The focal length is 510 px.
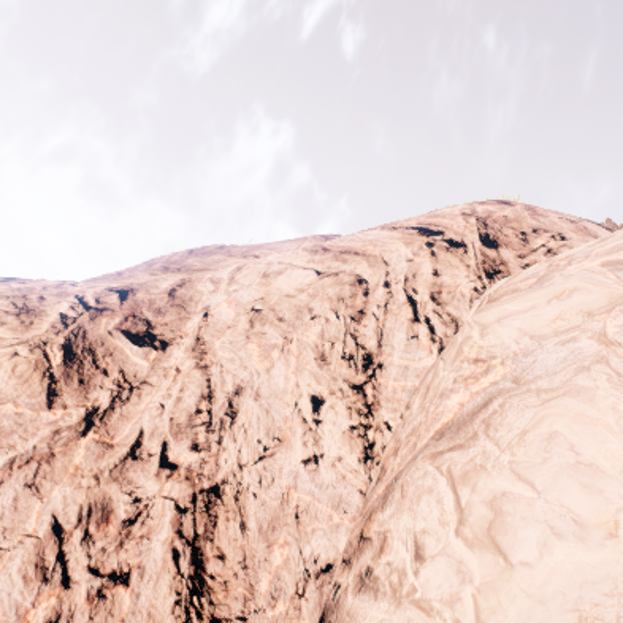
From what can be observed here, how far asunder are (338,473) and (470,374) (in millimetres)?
801

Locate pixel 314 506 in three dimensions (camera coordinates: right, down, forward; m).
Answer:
(0.02, 0.87, 2.17)

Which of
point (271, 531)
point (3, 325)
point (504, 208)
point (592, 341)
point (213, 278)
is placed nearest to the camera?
point (592, 341)

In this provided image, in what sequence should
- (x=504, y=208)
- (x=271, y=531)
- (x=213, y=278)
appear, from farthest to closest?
(x=504, y=208) → (x=213, y=278) → (x=271, y=531)

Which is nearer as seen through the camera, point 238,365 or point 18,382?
point 18,382

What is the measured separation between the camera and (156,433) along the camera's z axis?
2242 mm

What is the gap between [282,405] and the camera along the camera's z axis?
256cm

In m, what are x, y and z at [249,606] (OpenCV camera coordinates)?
(-0.22, 1.05, 1.71)

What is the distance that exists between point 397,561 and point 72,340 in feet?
6.29

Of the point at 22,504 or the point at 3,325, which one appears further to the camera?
the point at 3,325

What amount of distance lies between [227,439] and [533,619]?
5.00ft

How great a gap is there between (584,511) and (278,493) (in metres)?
1.32

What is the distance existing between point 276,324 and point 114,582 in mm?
1763

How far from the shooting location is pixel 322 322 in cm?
317

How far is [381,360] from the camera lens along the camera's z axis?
293 centimetres

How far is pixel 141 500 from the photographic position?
1.91 metres

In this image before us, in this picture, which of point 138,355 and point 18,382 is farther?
point 138,355

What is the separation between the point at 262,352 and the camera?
9.33 ft

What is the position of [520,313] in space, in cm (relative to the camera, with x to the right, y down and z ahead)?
(88, 2, 210)

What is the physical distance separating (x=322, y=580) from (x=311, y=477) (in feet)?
1.59

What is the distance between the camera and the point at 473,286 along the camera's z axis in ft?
11.5

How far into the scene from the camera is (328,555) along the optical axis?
6.57 feet

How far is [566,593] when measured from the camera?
1.01 meters
